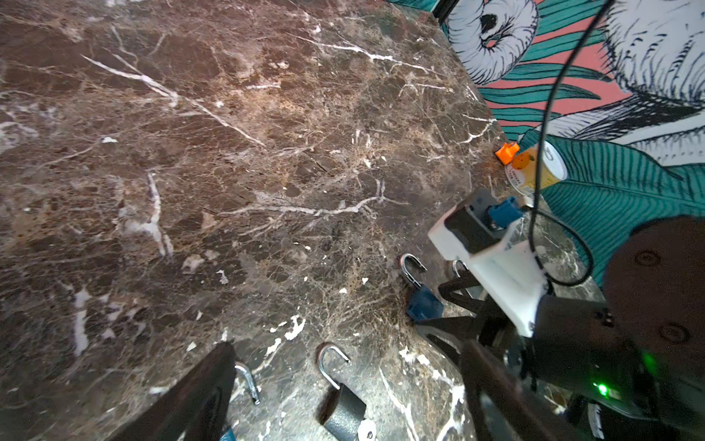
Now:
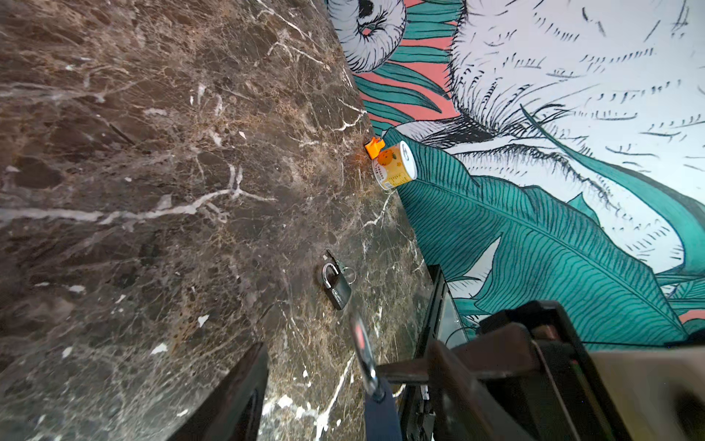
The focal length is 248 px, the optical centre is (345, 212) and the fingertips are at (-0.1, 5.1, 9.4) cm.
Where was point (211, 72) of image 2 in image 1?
[362, 120]
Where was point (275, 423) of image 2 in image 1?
[416, 372]
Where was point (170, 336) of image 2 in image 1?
[348, 285]
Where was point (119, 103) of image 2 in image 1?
[319, 150]
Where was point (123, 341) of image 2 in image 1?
[327, 281]
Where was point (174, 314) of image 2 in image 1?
[349, 272]
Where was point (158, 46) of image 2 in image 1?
[334, 112]
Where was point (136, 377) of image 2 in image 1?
[333, 303]
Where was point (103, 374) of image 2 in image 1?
[319, 295]
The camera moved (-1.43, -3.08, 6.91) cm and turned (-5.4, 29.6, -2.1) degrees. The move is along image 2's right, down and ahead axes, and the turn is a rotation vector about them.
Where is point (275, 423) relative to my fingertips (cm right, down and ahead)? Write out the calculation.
In image 1: (416, 372)
Lens distortion: small
Corrected for the turn = (416, 372) rotated by (5.4, -29.6, 2.1) degrees = (279, 340)
Shift in y = 340 - 423 = -83 px
Pixels from centre = 340 - 212 = 128 px
Depth = (focal length × move down - pixels from centre × move ahead) / shift = (248 × (-3.08) - 128 × 6.91) / (-83) = (-763.84 - 884.48) / (-83) = -1648.32 / (-83) = 19.9 cm
Right of the camera ≈ -5.6 cm
Down from the camera ≈ 15.9 cm
From the fingertips = (right, down, depth) - fingertips = (-5.6, 15.9, 19.9) - (-0.1, 5.1, 9.4) = (-5.5, 10.8, 10.5) cm
Between the fingers? no
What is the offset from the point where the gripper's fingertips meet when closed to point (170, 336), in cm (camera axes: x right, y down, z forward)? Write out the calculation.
In image 1: (348, 285)
Lens distortion: small
Corrected for the turn = (348, 285) rotated by (5.4, -29.6, 2.1) degrees = (207, 266)
Shift in y = 266 - 336 = -70 px
Pixels from centre = 266 - 212 = 54 px
Depth = (focal length × move down - pixels from centre × move ahead) / shift = (248 × (-3.08) - 54 × 6.91) / (-70) = (-763.84 - 373.14) / (-70) = -1136.98 / (-70) = 16.2 cm
Right of the camera ≈ -11.4 cm
Down from the camera ≈ 7.6 cm
From the fingertips = (right, down, depth) - fingertips = (-11.4, 7.6, 16.2) - (-0.1, 5.1, 9.4) = (-11.3, 2.5, 6.8) cm
Between the fingers? no
